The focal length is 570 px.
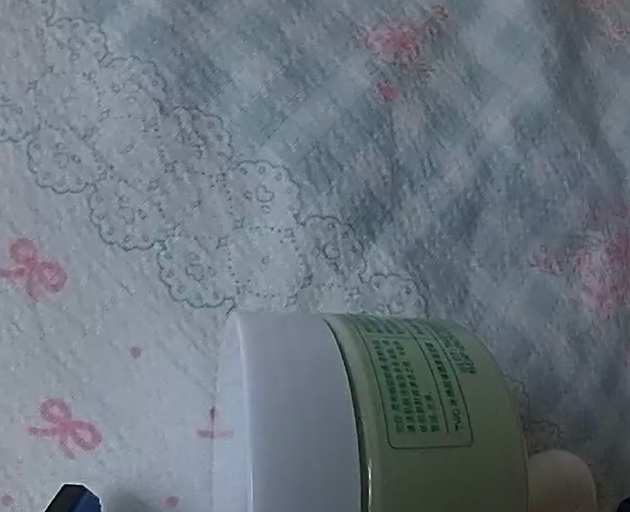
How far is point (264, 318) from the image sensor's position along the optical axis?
0.297 ft

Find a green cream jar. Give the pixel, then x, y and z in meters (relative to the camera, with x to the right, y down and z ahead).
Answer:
[371,493], at (0.008, 0.031, 0.070)

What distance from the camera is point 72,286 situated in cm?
12.0

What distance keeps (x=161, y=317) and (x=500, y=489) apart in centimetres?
8.2

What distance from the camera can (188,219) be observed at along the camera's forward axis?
0.129m

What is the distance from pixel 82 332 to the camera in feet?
0.394

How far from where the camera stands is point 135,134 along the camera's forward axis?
12.8cm

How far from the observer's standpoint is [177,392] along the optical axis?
0.406ft

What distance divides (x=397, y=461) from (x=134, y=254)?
0.079m

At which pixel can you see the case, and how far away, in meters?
(560, 484), 0.131 meters

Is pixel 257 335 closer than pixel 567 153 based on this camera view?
Yes

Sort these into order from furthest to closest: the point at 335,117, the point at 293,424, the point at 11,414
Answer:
the point at 335,117 → the point at 11,414 → the point at 293,424

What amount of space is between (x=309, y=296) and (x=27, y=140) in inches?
3.06

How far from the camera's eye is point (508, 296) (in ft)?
0.484

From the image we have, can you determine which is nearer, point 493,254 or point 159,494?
point 159,494

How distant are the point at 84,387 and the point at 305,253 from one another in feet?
0.197

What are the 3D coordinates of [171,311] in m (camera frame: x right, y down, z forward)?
(-0.033, 0.012, 0.126)

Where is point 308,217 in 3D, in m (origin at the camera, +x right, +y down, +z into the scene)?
(-0.001, -0.009, 0.135)

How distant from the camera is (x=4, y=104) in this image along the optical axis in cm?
12.1
